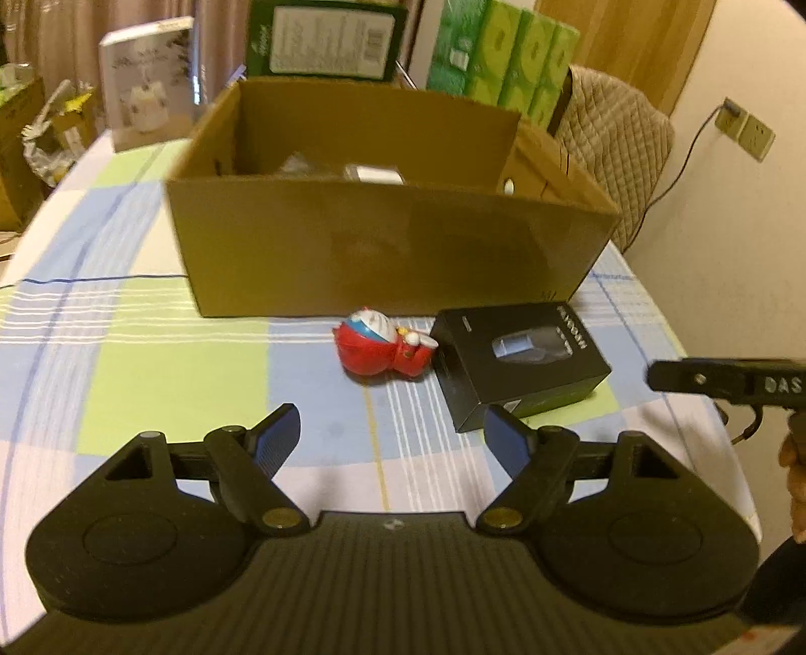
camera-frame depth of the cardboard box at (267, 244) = 22.9 cm
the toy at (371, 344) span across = 3.9 cm
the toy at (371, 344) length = 6.7 cm
